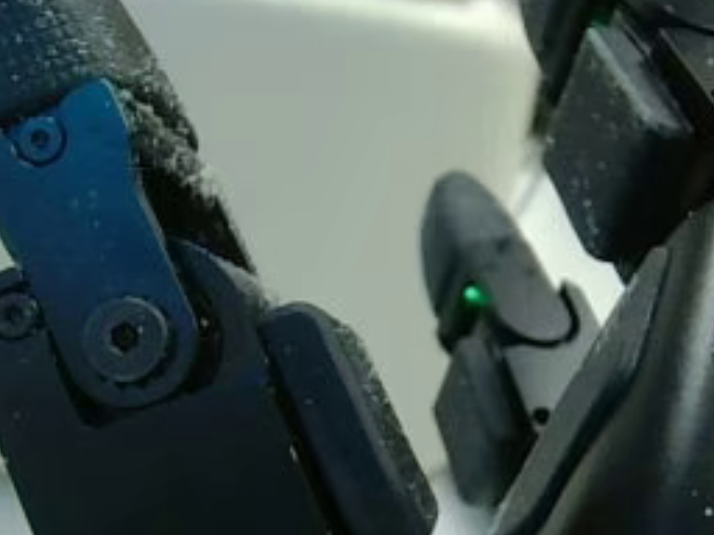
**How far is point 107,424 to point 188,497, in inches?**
Approximately 0.3 inches.

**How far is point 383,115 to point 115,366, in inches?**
Approximately 6.4 inches.

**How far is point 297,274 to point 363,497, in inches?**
Approximately 7.2 inches.

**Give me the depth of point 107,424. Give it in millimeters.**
Its depth is about 69 millimeters.

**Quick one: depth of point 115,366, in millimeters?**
Point 115,366 sits about 69 millimeters away.

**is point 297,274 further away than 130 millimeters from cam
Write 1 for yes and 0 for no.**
1

